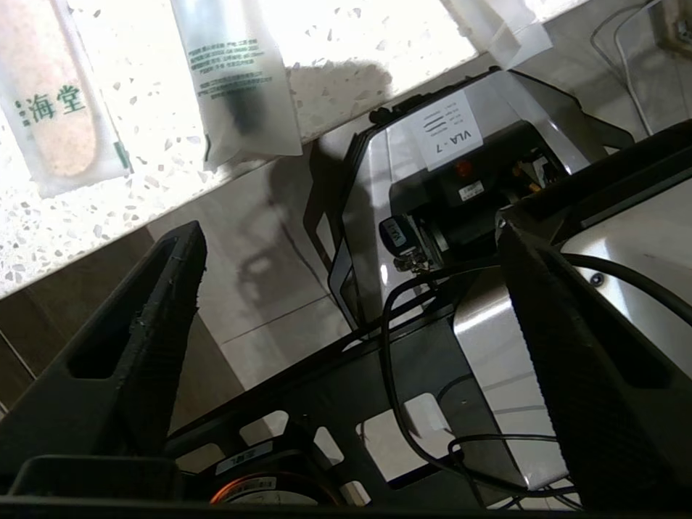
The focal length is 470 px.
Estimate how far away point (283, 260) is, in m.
1.149
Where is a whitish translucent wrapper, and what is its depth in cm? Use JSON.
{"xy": [229, 44], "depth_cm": 15.6}
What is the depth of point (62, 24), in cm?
16.4
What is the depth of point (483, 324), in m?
0.275
